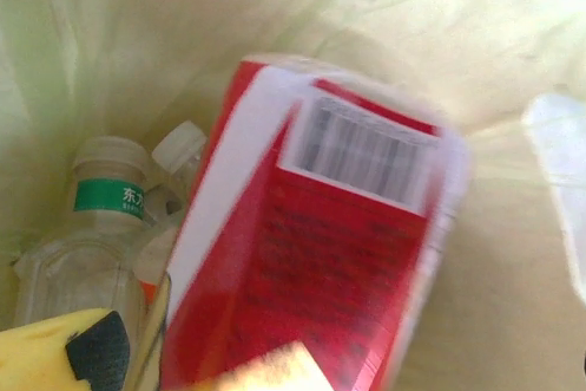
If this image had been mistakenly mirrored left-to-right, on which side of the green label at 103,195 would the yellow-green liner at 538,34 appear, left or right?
left
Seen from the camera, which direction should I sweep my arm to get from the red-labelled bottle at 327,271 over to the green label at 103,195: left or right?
left
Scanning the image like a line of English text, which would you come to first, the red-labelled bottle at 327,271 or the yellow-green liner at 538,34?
the red-labelled bottle
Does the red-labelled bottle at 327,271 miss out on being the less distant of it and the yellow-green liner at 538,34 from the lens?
no
